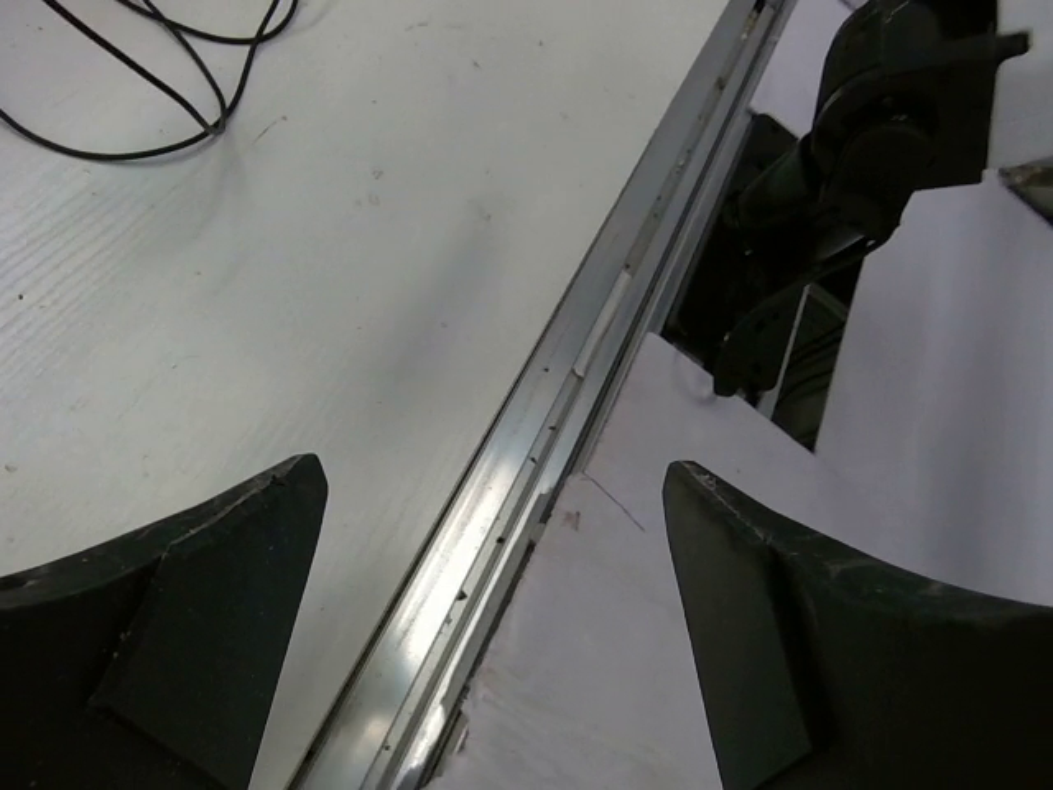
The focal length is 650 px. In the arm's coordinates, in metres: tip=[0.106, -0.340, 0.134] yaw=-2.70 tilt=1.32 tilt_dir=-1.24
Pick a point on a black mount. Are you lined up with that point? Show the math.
Black mount: at (872, 148)
Going straight down, the gripper lands at: (379, 556)
Gap right in the picture ≈ 0.169 m
Gap up in the picture ≈ 0.163 m
Picture right, in the arm's axes = (cos(yaw), sin(yaw)) = (cos(-2.70), sin(-2.70)) = (-0.904, -0.427)
Picture up, in the arm's axes = (-sin(yaw), cos(yaw)) = (0.427, -0.904)
Move = gap right × picture right + gap up × picture up = 0.169 × (-0.904, -0.427) + 0.163 × (0.427, -0.904) = (-0.083, -0.220) m
New position = tip + move = (0.106, -0.340) + (-0.083, -0.220) = (0.023, -0.560) m
Distance to move = √((-0.083)² + (-0.220)²) = 0.235 m
Lined up (within 0.02 m)? 0.235 ≥ 0.02, so no
